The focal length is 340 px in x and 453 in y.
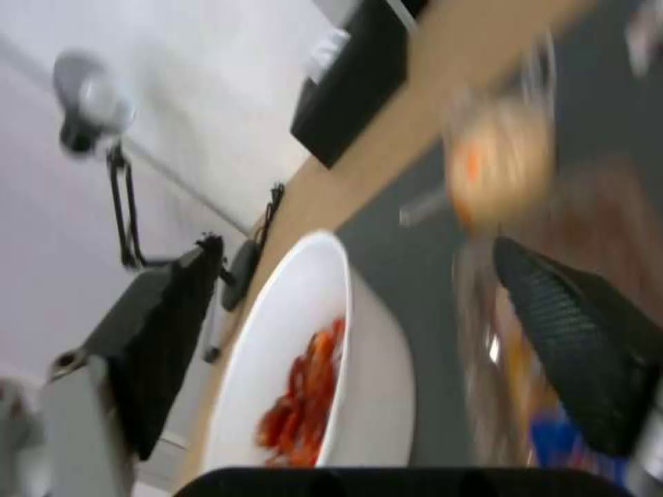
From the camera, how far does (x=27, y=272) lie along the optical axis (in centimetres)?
89.4

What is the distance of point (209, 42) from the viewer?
709 millimetres

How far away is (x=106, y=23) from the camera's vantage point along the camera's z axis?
71.1cm

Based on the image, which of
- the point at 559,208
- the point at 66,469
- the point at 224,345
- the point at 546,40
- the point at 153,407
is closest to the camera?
the point at 66,469

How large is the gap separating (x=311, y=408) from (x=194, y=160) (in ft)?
2.412

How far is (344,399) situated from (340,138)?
48.4cm

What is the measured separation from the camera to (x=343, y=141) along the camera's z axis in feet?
2.094

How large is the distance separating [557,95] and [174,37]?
722 millimetres

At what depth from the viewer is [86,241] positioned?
91.1 cm

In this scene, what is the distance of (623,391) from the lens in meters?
0.071

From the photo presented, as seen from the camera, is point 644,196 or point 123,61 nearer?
point 644,196

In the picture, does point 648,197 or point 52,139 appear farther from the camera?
point 52,139

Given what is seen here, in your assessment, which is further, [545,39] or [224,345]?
[224,345]

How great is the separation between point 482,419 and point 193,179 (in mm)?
921

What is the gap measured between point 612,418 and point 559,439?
0.134m

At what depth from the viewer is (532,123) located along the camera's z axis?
0.239 meters

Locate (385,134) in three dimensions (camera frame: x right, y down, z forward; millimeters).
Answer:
(86, -135, 539)

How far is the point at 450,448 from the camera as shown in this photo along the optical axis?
0.775ft

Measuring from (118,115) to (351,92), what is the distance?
1.478 ft

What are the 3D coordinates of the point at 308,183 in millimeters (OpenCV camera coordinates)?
(-51, -105, 753)

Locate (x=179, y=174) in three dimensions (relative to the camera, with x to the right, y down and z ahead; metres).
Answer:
(-0.432, -0.155, 0.956)

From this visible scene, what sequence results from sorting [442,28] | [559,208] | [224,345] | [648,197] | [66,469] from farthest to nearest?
[224,345]
[442,28]
[559,208]
[648,197]
[66,469]

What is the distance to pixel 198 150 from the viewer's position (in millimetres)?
894
